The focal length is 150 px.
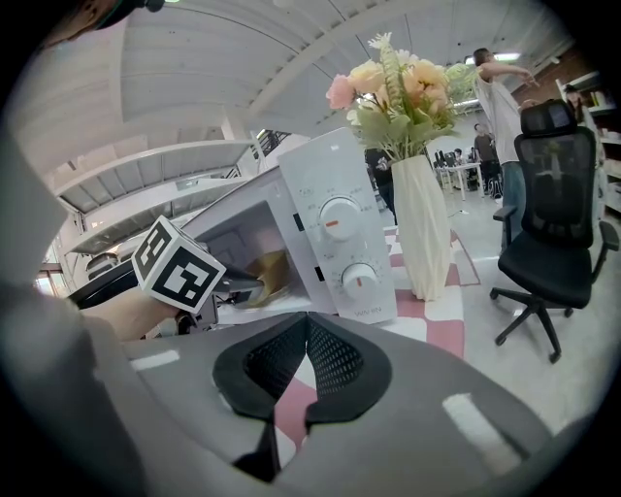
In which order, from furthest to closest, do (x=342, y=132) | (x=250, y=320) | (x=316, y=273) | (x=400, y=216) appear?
(x=250, y=320)
(x=316, y=273)
(x=400, y=216)
(x=342, y=132)

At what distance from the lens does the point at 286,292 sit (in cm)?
29.1

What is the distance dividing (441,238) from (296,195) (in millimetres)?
180

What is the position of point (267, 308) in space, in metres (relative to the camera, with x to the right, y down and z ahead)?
(-0.081, 0.125, 0.262)

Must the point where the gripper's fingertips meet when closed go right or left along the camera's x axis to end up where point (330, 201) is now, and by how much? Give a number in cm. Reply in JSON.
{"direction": "right", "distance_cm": 2.6}

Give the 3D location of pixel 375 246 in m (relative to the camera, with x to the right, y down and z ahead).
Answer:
(0.067, 0.003, 0.141)

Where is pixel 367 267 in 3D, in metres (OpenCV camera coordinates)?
(0.060, 0.026, 0.147)

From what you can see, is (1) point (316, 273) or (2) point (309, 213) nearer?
(2) point (309, 213)

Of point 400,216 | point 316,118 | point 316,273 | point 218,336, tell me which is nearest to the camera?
point 218,336

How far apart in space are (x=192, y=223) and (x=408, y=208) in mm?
333

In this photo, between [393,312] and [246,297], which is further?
[246,297]

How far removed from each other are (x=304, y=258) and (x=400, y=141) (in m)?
0.182

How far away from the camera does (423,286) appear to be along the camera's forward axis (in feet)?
0.581

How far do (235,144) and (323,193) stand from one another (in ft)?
5.443

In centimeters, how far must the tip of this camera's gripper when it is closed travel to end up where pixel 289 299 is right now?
16.8

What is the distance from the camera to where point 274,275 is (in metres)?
0.293

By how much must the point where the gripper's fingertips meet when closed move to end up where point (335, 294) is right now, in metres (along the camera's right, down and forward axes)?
(0.038, 0.010, 0.065)

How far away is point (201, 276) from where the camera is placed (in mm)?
126

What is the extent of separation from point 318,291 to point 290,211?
0.123 meters

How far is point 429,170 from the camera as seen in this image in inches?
5.24

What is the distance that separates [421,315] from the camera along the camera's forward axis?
0.551ft

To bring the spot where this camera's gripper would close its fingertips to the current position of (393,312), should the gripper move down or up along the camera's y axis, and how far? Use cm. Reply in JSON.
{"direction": "down", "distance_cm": 3.8}

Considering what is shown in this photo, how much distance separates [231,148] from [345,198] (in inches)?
68.10

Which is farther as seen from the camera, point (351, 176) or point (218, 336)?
point (351, 176)

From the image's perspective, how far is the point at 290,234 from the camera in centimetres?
19.1

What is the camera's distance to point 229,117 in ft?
5.140

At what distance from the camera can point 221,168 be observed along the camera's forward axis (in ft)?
5.501
